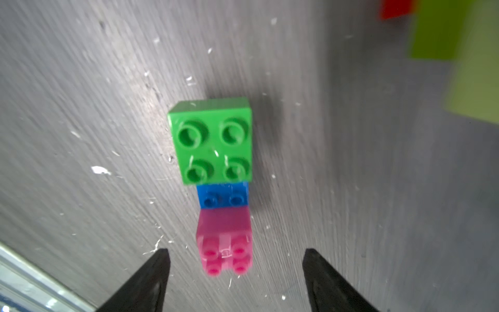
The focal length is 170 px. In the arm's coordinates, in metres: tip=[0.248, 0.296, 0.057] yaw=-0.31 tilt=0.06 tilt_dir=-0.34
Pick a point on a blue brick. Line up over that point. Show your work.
Blue brick: pixel (223, 199)
Going straight down, the gripper lands at: (242, 254)
Offset right in the image ~ -0.011 m
Offset up in the image ~ 0.020 m
Image right, in the arm's axes = (cos(yaw), sin(yaw)) = (cos(-0.31), sin(-0.31)) = (0.952, -0.305)
Image up, in the arm's axes = (-sin(yaw), cos(yaw)) = (0.305, 0.952)
Move = offset right * image right + offset up * image up = -0.011 * (0.952, -0.305) + 0.020 * (0.305, 0.952) = (-0.004, 0.022) m
Goal = tip + move = (0.248, 0.296) + (-0.004, 0.022) = (0.244, 0.318) m
Length of the move = sqrt((-0.004)**2 + 0.022**2) = 0.022 m
Already lined up (within 0.02 m)? 0.022 >= 0.02, so no
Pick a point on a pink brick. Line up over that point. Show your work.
Pink brick: pixel (224, 240)
Going straight down, the gripper lands at: (242, 254)
Offset right in the image ~ -0.010 m
Offset up in the image ~ 0.007 m
Image right, in the arm's axes = (cos(yaw), sin(yaw)) = (cos(-0.31), sin(-0.31)) = (0.952, -0.305)
Image up, in the arm's axes = (-sin(yaw), cos(yaw)) = (0.305, 0.952)
Move = offset right * image right + offset up * image up = -0.010 * (0.952, -0.305) + 0.007 * (0.305, 0.952) = (-0.007, 0.010) m
Goal = tip + move = (0.248, 0.296) + (-0.007, 0.010) = (0.241, 0.306) m
Length of the move = sqrt((-0.007)**2 + 0.010**2) = 0.012 m
Already lined up (within 0.02 m)? 0.012 < 0.02, so yes
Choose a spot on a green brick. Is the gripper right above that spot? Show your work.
Green brick: pixel (213, 141)
Going straight down, the gripper lands at: (242, 254)
Offset right in the image ~ -0.011 m
Offset up in the image ~ 0.061 m
Image right, in the arm's axes = (cos(yaw), sin(yaw)) = (cos(-0.31), sin(-0.31)) = (0.952, -0.305)
Image up, in the arm's axes = (-sin(yaw), cos(yaw)) = (0.305, 0.952)
Move = offset right * image right + offset up * image up = -0.011 * (0.952, -0.305) + 0.061 * (0.305, 0.952) = (0.008, 0.061) m
Goal = tip + move = (0.248, 0.296) + (0.008, 0.061) = (0.256, 0.357) m
Length of the move = sqrt(0.008**2 + 0.061**2) = 0.062 m
Lined up (within 0.02 m)? 0.062 >= 0.02, so no
